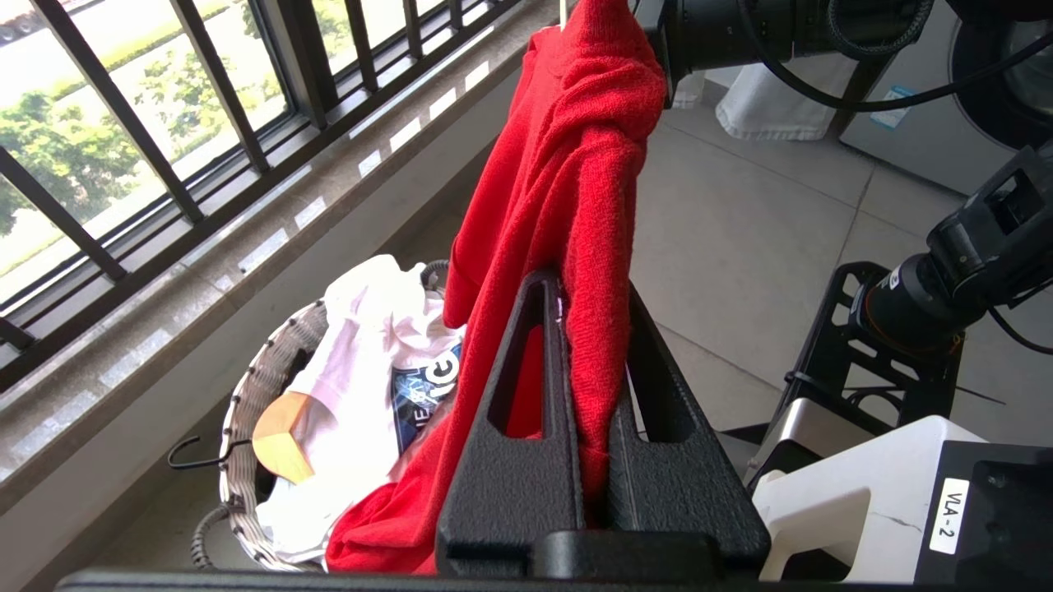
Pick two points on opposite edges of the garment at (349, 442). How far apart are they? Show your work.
Actual size ≈ 37.7 cm
Edge pixels: (304, 560), (419, 264)
Size in the image = √((419 − 304)² + (560 − 264)²) = 318 px
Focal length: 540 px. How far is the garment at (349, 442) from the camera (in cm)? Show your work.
Distance = focal length × actual size ÷ size in the image = 540 × 37.7 ÷ 318 = 64.0 cm
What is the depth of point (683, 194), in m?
1.35
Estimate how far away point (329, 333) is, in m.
0.69
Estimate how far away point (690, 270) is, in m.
1.22
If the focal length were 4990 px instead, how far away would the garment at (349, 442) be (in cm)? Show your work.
Distance = focal length × actual size ÷ size in the image = 4990 × 37.7 ÷ 318 = 591.6 cm
